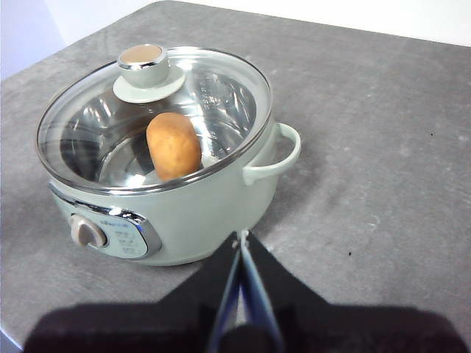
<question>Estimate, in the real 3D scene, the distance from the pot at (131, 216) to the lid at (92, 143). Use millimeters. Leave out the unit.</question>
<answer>147</answer>
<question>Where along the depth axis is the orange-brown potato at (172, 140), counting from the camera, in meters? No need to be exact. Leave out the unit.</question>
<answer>0.35</answer>
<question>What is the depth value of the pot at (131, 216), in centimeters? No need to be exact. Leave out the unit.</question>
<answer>28</answer>
